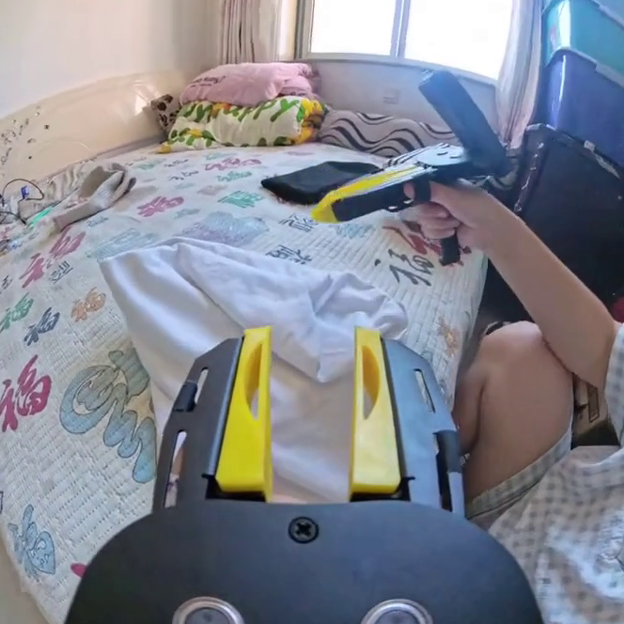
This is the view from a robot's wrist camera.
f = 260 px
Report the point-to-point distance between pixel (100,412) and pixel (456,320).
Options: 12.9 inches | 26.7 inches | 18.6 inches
18.6 inches
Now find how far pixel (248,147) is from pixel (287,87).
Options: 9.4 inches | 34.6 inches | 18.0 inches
18.0 inches
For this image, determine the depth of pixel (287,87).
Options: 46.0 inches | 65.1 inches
46.0 inches
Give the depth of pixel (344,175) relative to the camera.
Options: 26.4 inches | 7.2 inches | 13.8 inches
26.4 inches
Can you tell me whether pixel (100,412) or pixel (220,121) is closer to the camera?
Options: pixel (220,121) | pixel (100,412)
pixel (100,412)
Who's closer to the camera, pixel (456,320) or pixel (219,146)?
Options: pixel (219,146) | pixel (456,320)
pixel (456,320)
